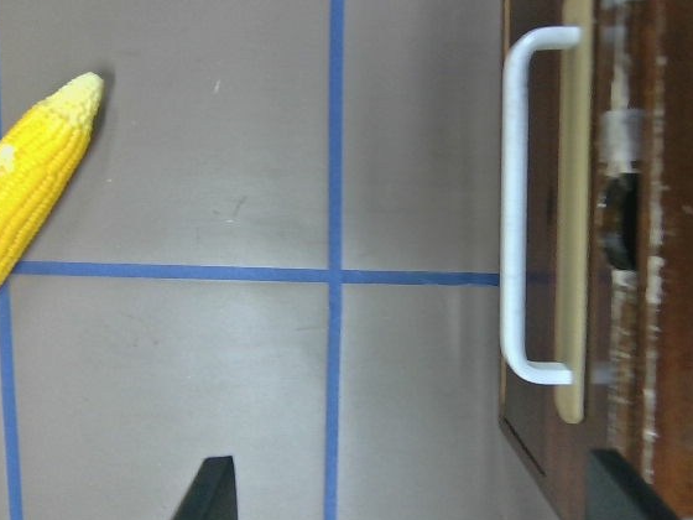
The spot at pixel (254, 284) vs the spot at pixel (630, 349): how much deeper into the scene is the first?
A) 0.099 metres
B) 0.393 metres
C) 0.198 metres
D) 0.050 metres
C) 0.198 metres
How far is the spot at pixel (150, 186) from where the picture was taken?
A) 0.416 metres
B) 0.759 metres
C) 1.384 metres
A) 0.416 metres
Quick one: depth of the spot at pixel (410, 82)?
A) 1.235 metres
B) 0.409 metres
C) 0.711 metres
B) 0.409 metres
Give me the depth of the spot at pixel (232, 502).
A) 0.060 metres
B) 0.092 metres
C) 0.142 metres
C) 0.142 metres
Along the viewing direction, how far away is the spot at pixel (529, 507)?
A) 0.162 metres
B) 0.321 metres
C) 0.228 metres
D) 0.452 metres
D) 0.452 metres
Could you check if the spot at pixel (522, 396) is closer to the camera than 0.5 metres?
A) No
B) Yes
B) Yes
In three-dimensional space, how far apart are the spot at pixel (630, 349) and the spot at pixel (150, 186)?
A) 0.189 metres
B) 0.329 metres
B) 0.329 metres
